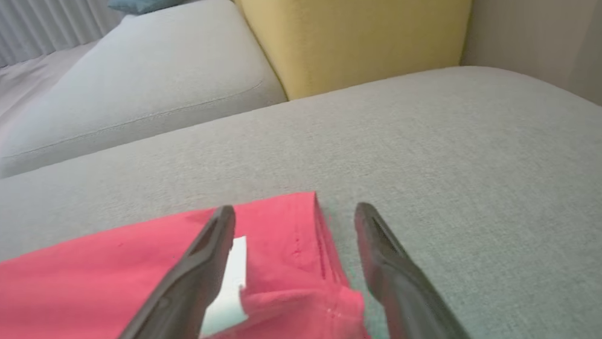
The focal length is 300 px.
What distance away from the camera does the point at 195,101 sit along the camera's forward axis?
0.528m

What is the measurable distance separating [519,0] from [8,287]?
2.065 ft

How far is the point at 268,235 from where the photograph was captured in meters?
0.177

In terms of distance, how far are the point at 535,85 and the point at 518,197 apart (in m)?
0.223

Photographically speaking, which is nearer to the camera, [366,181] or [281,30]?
[366,181]

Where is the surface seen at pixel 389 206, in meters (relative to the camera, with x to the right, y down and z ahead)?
(0.062, 0.026, 0.209)

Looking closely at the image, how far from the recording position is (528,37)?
433mm

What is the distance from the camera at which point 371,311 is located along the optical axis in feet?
0.500

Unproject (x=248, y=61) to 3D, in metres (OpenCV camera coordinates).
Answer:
(-0.109, -0.223, 0.630)

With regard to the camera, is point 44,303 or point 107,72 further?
point 107,72

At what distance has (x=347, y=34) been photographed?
0.462 metres

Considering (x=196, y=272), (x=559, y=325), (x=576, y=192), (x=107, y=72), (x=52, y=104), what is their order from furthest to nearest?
(x=107, y=72) > (x=52, y=104) > (x=576, y=192) > (x=559, y=325) > (x=196, y=272)

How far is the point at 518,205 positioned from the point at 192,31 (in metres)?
0.896

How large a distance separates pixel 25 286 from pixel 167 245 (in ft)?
0.278

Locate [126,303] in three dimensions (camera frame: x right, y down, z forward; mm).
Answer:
(-95, 73, 152)

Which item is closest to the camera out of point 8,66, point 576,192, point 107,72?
point 576,192

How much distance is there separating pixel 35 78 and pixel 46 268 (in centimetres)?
301.2

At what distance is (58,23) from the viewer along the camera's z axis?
2948 millimetres

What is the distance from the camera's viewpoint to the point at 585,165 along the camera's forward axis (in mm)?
222

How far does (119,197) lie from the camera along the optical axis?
0.850 ft

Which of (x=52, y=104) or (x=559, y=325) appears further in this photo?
(x=52, y=104)

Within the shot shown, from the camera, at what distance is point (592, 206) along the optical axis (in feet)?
0.627

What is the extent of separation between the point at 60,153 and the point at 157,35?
1.656 feet
